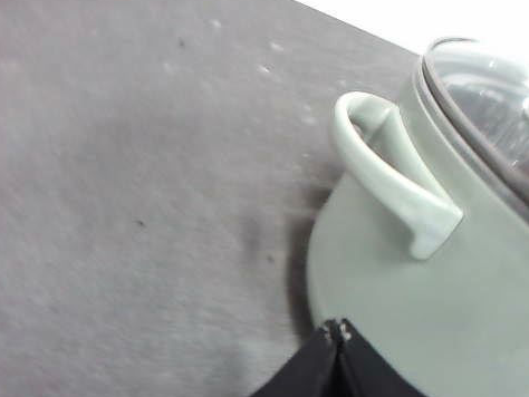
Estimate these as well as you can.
sideways offset of the shiny pot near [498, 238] from fingertips:
5.3 centimetres to the right
the shiny pot ahead of fingertips along the gripper's axis:
4.0 centimetres
EE vertical move in image to aim at the shiny pot:
Up
